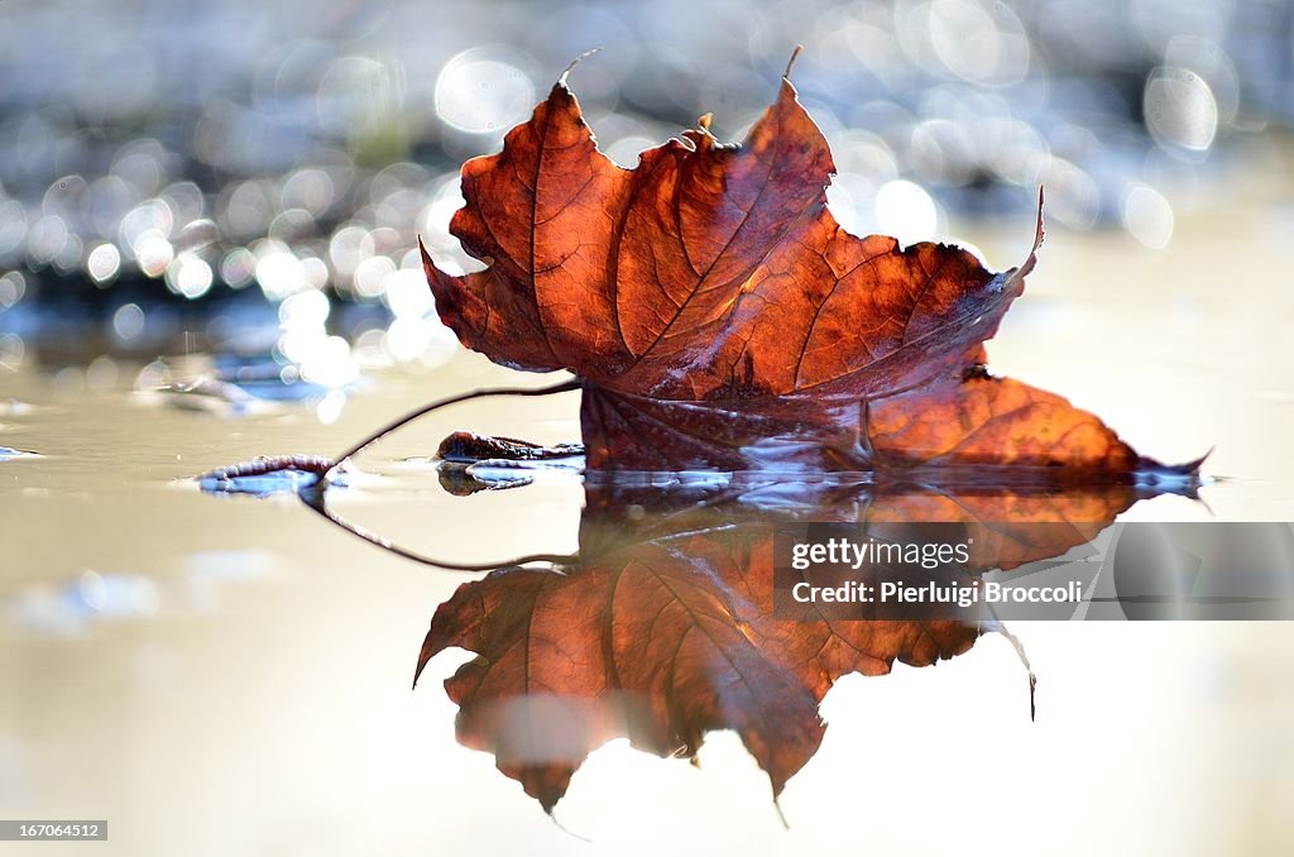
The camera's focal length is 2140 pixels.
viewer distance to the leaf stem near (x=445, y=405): 31.0 centimeters
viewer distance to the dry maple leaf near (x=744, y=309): 28.7 centimeters
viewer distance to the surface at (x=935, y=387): 29.4 centimeters
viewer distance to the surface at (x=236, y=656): 23.6 centimeters
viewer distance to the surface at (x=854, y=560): 27.1 centimeters
